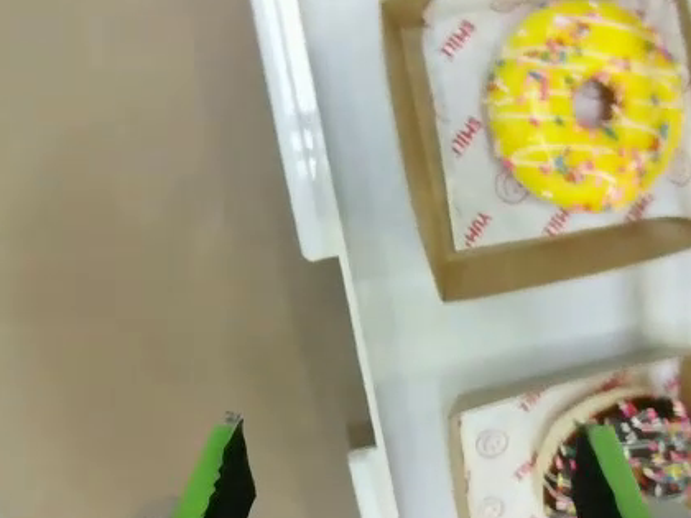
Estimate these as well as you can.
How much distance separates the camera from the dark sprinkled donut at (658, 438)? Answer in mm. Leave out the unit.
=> 258
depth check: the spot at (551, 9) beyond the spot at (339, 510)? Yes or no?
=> no
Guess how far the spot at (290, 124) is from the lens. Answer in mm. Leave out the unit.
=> 240
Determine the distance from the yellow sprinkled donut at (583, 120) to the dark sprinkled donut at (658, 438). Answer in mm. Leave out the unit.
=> 160
